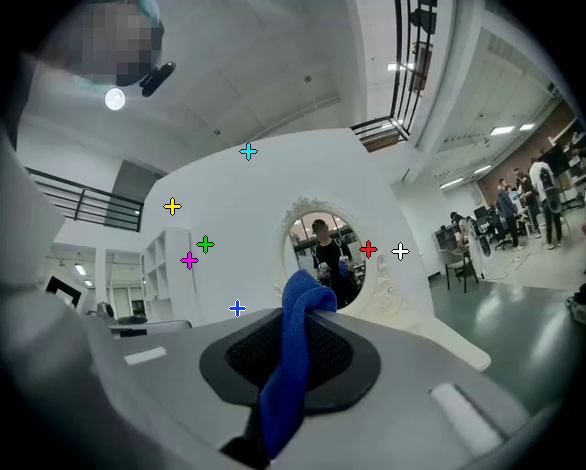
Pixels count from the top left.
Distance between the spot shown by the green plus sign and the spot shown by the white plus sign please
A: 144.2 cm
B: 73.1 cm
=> A
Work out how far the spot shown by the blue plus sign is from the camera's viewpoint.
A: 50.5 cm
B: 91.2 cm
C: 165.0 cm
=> B
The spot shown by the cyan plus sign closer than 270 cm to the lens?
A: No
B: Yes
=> B
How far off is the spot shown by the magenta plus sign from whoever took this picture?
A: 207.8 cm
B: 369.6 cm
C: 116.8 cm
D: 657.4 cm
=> C
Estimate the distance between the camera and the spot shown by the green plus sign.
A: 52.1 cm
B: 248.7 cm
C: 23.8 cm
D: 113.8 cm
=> D
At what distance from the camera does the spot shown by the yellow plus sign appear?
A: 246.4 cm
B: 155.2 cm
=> B
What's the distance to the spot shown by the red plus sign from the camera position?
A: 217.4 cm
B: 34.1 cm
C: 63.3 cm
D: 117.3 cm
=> C
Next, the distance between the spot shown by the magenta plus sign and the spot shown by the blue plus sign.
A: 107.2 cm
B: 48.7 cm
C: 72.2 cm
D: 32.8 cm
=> C
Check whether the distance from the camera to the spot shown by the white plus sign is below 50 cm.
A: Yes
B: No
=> B
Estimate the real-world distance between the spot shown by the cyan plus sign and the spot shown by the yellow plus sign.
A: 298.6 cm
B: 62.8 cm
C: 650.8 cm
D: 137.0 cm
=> D
